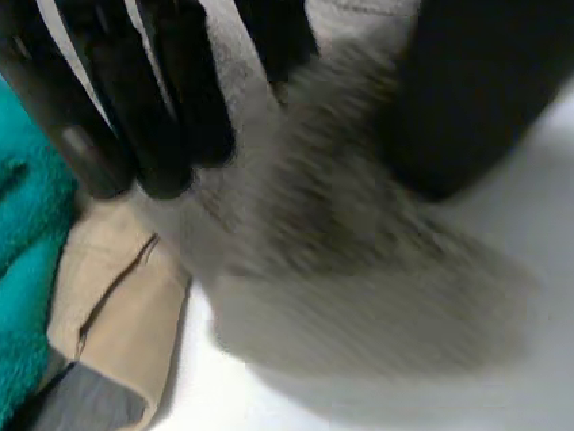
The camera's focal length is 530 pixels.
Question: What's the depth to pixel x=225, y=41 in mm? A rough figure will do.
Answer: 198

Question: Check whether the distance from the camera to pixel x=39, y=378 is below 300 mm. Write 1 for yes and 0 for no.
Answer: 1

Question: distance pixel x=30, y=256 and pixel x=171, y=224
Report lengths in mm. A rough figure will do.
Answer: 64

